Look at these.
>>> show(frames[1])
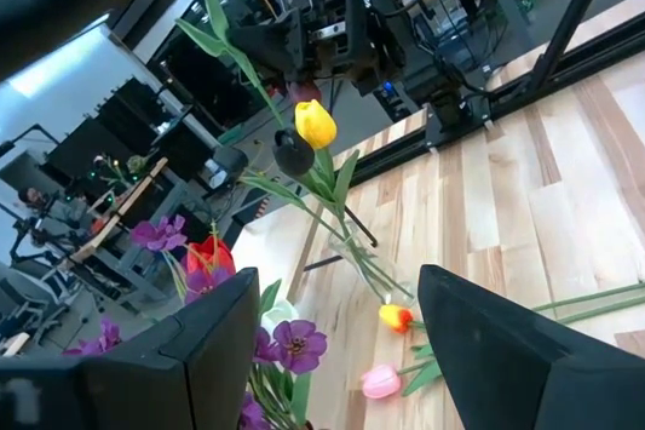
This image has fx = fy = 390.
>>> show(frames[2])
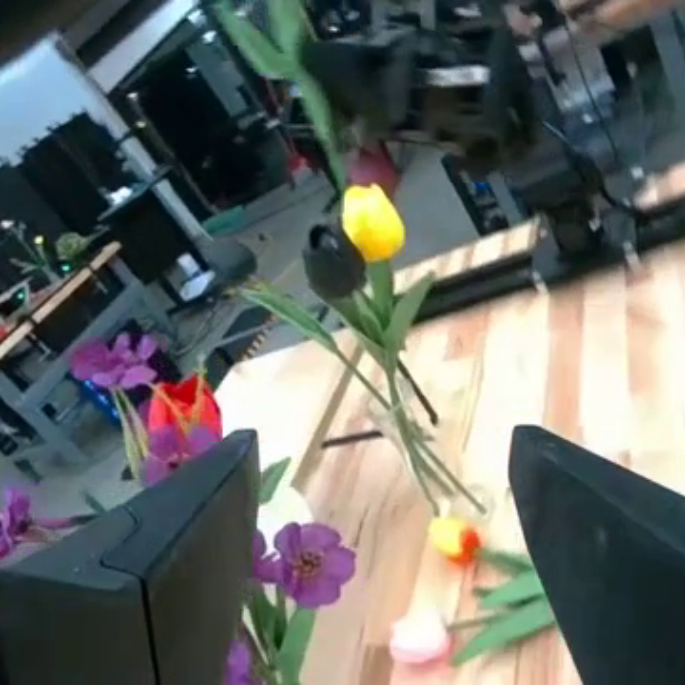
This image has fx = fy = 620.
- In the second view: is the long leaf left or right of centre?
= right
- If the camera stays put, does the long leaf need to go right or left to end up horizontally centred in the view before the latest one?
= right
